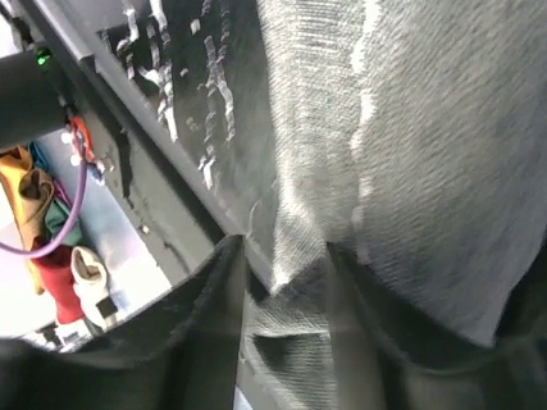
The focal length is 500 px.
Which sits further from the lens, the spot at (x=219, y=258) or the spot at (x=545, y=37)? spot at (x=219, y=258)
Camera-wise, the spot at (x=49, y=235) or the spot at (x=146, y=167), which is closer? spot at (x=146, y=167)
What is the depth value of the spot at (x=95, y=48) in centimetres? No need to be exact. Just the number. 31
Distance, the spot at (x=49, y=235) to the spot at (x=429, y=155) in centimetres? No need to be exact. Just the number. 68
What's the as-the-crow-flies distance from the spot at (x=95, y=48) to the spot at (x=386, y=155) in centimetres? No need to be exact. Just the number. 26
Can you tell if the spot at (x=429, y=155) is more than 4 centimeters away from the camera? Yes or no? yes
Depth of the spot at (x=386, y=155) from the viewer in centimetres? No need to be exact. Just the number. 12
